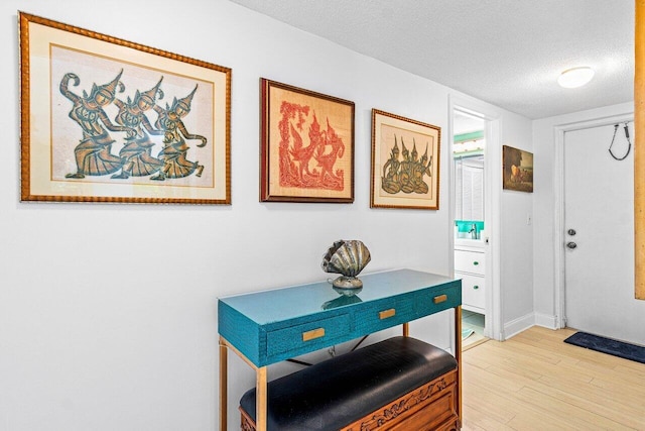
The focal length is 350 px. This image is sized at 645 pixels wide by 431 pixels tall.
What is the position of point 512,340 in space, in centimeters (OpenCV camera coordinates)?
(188, 123, 349)

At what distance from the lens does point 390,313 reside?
1761 millimetres

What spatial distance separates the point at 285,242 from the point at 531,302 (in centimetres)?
332

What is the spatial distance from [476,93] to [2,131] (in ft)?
10.3

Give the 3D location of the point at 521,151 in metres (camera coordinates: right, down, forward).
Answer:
(2.11, -0.67, 3.74)

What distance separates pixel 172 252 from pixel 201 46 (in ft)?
3.17

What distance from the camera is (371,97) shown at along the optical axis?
2.35 metres

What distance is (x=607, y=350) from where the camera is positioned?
3203 mm

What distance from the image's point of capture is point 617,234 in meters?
3.50

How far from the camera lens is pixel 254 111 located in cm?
182

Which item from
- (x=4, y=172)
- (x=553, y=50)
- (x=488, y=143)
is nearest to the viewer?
(x=4, y=172)

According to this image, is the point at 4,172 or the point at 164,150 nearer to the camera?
the point at 4,172

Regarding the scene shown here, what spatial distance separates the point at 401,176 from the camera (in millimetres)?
2525

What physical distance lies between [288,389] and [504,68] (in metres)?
2.52

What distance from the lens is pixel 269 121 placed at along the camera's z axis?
6.05 ft

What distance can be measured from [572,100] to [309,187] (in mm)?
2855

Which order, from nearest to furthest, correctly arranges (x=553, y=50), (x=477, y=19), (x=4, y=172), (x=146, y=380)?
(x=4, y=172) → (x=146, y=380) → (x=477, y=19) → (x=553, y=50)

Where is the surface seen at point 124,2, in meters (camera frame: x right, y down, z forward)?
(-0.82, -0.88, 1.46)

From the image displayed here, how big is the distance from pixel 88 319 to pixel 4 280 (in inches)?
12.1

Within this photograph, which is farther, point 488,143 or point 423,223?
point 488,143

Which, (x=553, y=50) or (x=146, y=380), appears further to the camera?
(x=553, y=50)

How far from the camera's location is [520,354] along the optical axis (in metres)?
3.15

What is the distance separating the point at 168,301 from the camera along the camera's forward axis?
1.57m
